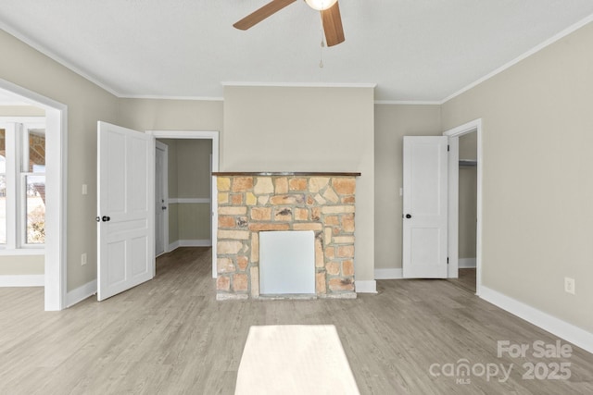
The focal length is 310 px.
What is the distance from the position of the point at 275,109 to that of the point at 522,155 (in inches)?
105

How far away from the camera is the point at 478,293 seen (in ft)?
12.0

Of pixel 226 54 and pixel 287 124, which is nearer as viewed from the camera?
pixel 226 54

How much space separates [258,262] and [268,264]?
133 millimetres

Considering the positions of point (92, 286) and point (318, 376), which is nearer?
point (318, 376)

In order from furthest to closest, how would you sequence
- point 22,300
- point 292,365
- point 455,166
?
point 455,166 → point 22,300 → point 292,365

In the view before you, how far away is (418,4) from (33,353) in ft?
12.7

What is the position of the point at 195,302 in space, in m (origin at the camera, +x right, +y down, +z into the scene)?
(-1.11, 1.17, 3.41)

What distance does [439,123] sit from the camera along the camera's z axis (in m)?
4.52

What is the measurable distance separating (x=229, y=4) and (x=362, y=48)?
1.29m

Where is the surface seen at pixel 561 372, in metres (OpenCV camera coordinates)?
(1.83, 1.20, 2.12)

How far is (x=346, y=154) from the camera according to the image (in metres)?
3.83

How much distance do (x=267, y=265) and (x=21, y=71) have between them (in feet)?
9.76

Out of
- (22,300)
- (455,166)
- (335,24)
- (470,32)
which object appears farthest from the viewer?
(455,166)

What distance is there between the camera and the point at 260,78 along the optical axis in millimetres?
3596

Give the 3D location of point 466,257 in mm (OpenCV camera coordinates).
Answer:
(2691, 953, 4883)

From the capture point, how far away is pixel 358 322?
9.57ft

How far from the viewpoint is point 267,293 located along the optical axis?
3592 millimetres

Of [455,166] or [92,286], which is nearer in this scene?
[92,286]

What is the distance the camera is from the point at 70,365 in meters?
2.18

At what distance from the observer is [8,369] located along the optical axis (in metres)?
2.14

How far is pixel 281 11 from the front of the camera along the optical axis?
230 cm

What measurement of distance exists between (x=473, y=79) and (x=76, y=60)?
4.38m
